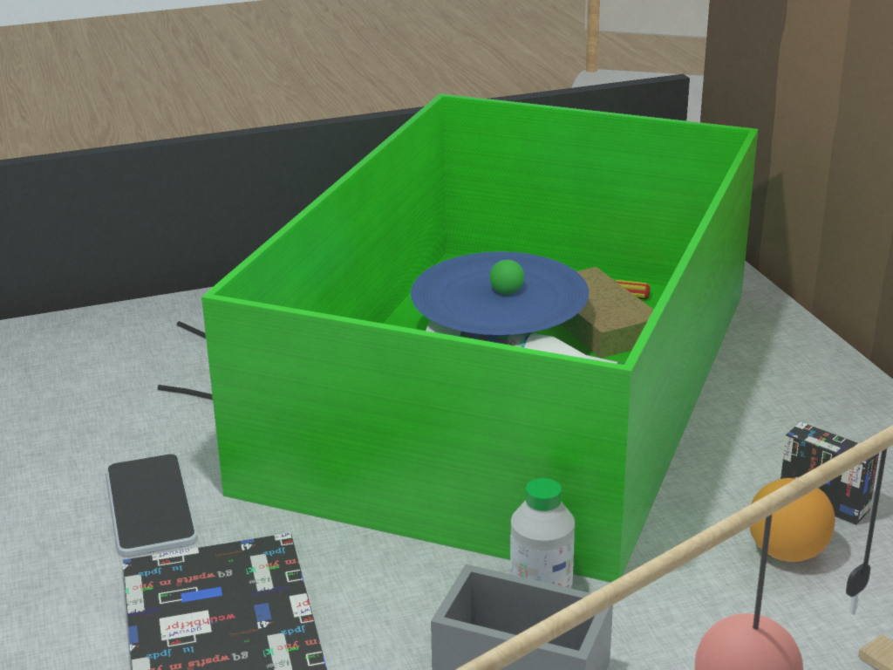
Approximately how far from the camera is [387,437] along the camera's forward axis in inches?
49.36

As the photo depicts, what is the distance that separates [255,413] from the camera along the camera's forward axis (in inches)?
51.11

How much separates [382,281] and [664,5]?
184.1cm

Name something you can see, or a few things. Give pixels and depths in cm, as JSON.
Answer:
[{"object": "box", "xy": [821, 449], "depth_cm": 130.0}, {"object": "bin", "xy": [514, 616], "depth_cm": 115.2}]

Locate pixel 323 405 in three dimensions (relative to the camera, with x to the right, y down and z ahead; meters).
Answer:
(-0.113, 0.064, 1.264)

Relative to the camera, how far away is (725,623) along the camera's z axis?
86.0cm

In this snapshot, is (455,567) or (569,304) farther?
(569,304)

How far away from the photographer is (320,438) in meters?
1.283

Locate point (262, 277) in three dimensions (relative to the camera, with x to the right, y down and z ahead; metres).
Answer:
(-0.180, -0.056, 1.348)

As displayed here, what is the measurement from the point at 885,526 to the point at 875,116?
0.478 m

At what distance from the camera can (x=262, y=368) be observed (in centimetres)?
127.0

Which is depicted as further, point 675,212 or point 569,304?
point 675,212

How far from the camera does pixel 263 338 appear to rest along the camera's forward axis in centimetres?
125.3

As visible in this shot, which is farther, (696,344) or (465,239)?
(465,239)

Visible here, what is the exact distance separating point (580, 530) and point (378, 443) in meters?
0.199

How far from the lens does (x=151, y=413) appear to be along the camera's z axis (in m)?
1.500

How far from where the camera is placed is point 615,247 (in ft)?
5.738

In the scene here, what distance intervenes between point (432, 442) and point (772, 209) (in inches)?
28.60
